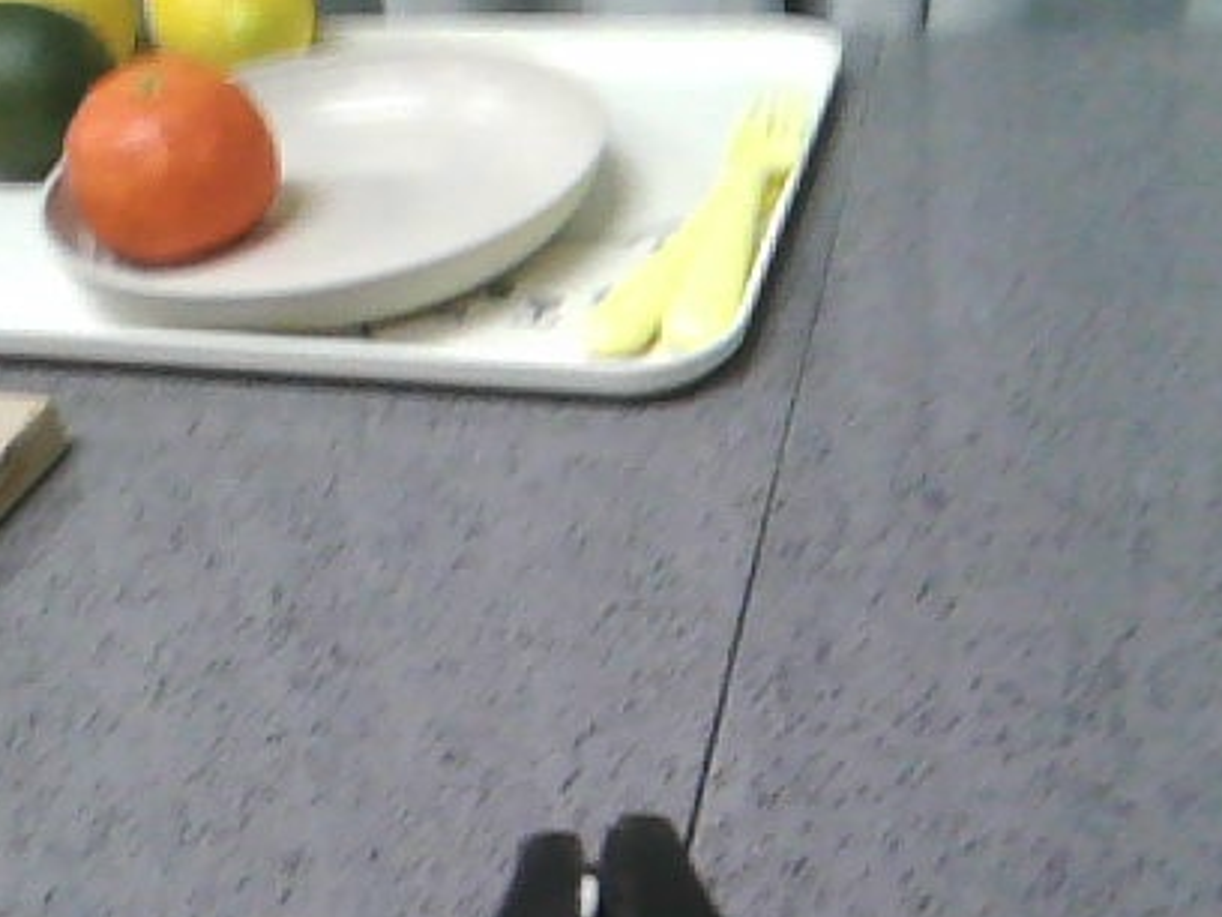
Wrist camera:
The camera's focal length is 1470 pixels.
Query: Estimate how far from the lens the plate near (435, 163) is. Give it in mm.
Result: 582 millimetres
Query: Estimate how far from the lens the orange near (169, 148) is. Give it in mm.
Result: 488 millimetres
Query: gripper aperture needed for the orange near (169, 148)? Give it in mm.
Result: 69 millimetres
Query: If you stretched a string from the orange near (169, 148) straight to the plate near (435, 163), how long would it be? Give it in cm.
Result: 12.4 centimetres
